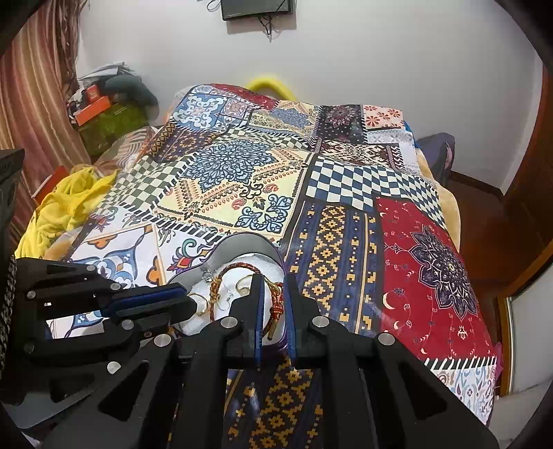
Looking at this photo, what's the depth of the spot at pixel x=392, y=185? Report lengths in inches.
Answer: 10.8 in.
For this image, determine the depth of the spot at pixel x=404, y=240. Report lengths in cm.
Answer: 18.7 cm.
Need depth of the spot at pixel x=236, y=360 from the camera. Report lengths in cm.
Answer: 6.5 cm.
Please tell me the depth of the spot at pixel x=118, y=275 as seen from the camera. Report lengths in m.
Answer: 0.187 m.
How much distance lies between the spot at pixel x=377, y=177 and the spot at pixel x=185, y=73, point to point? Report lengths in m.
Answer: 1.521 m.
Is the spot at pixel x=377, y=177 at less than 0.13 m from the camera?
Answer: No.
